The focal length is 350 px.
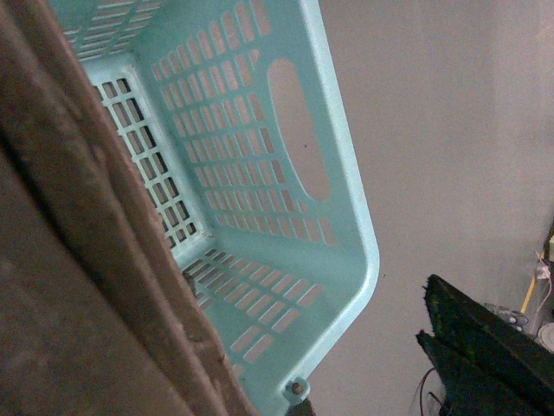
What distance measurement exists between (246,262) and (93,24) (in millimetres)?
236

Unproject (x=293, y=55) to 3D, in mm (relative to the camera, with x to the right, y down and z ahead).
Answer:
(11, -101, 222)

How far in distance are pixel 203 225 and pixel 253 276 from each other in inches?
4.02

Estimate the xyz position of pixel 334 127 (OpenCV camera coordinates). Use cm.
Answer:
(3.9, -5.7, 23.3)

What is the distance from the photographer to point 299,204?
0.30 m

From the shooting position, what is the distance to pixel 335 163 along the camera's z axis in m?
0.25

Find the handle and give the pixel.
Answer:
[299,130]

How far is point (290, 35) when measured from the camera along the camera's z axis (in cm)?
21.6

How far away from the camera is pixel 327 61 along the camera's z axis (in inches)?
8.76

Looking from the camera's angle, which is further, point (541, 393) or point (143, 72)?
point (143, 72)

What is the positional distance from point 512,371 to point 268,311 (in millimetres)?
232

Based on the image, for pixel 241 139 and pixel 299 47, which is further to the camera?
pixel 241 139

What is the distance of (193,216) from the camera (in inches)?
15.36

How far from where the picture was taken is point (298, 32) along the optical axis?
21.2 cm

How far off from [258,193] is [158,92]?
0.14 m

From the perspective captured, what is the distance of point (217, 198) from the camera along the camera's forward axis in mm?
369

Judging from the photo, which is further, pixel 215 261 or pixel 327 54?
pixel 215 261

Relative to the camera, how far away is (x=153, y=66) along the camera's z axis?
0.32 metres
